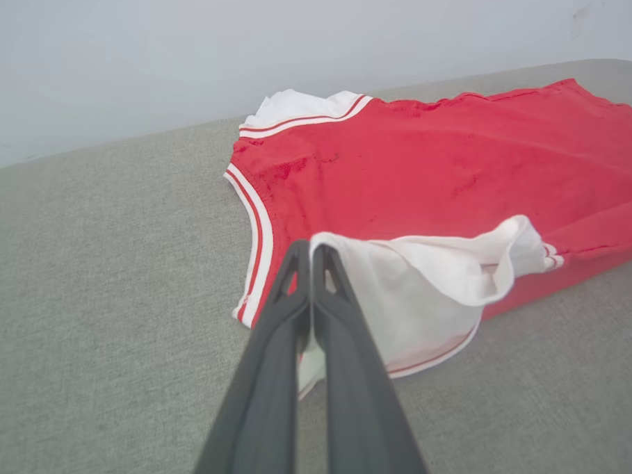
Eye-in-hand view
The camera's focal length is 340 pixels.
Question: Depth check: is the spot at column 548, row 71 in front of the spot at column 484, row 226 from the camera's point of view?
Answer: No

Question: Depth check: is the spot at column 44, row 142 in front of the spot at column 37, row 436 from the camera's point of view?
Answer: No

Question: Depth check: is the spot at column 117, row 43 in front of the spot at column 429, row 423 from the camera's point of view?
Answer: No

